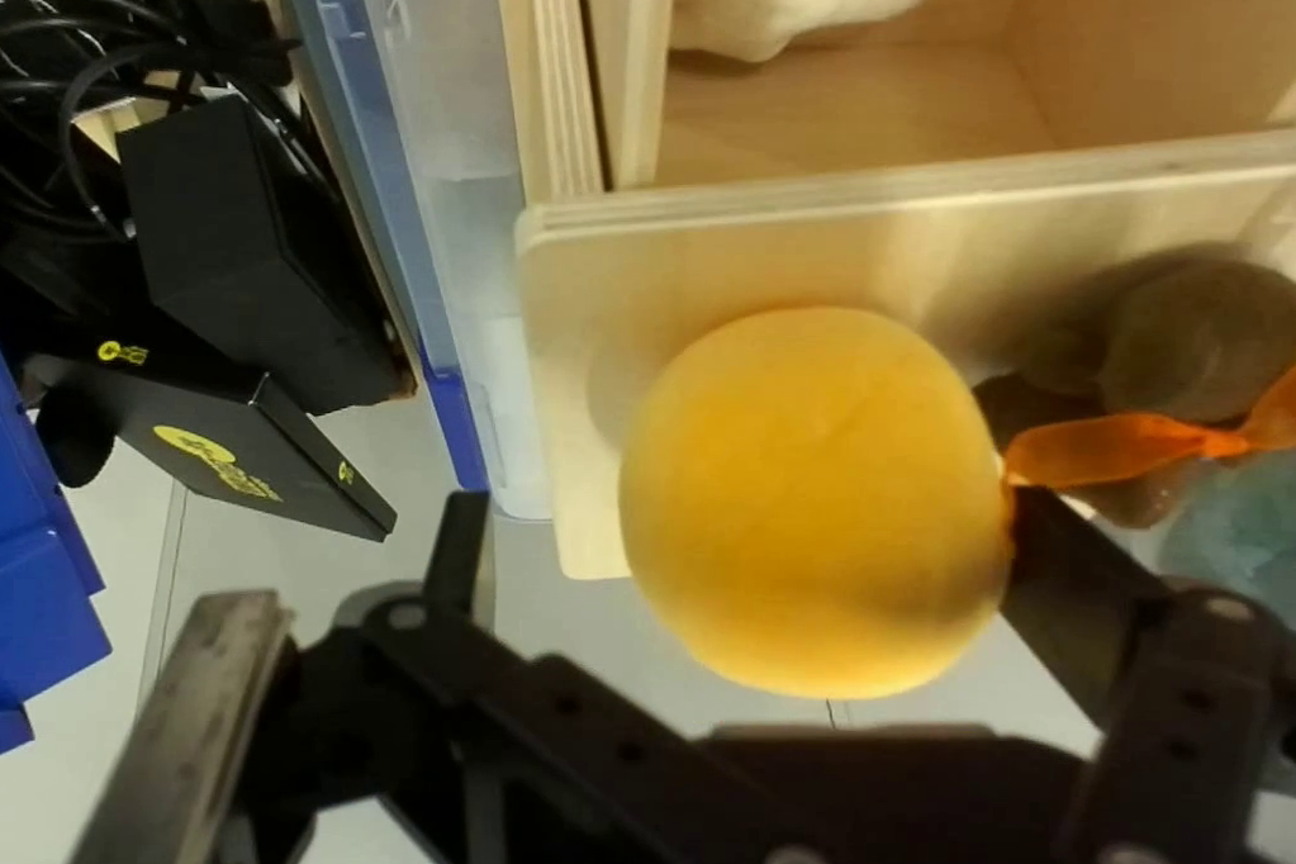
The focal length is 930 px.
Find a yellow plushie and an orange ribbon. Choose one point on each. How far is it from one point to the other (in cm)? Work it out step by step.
Yellow plushie: at (816, 539), depth ≈ 14.4 cm
Orange ribbon: at (1097, 450), depth ≈ 15.5 cm
Offset across the image ≈ 5.2 cm
Depth offset = 15.5 − 14.4 = 1.1 cm
Total distance = √(offset across the image² + depth offset²) = √(5.2² + 1.1²) = 5.3 cm
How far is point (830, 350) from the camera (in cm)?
15.6
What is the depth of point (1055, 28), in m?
0.213
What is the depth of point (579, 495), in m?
0.225
